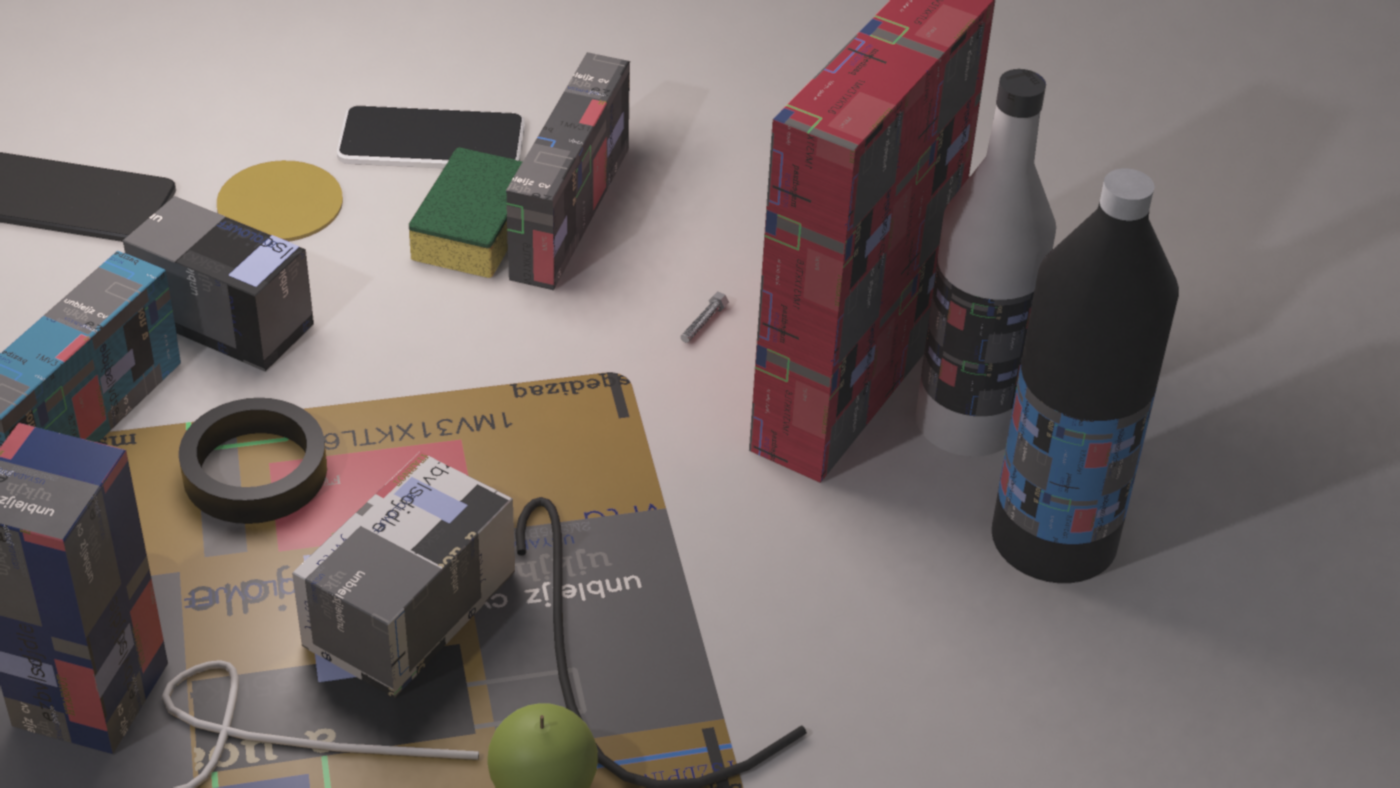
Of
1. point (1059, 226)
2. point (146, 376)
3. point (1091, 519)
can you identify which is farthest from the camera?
point (1059, 226)

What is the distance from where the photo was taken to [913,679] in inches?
58.37

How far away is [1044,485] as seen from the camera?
1491mm

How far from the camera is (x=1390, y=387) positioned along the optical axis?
1.701 metres

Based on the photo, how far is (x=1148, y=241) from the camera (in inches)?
54.28

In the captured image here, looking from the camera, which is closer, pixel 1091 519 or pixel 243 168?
pixel 1091 519

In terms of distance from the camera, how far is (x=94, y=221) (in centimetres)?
177.3

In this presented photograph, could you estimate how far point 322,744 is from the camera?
4.664 ft

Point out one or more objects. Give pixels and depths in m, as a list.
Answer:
- bolt (705, 315): 1.718 m

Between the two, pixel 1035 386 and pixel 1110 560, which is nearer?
pixel 1035 386

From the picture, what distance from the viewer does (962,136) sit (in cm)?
158.2

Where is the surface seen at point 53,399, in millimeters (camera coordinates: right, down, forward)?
(-438, 4, 1542)

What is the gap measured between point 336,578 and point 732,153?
603 mm

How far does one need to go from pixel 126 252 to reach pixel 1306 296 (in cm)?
89.8

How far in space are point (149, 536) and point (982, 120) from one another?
31.08 inches

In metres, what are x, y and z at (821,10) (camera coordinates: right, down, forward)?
(0.108, -0.342, 2.032)

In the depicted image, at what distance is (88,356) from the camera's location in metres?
1.561

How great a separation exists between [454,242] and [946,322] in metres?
0.403
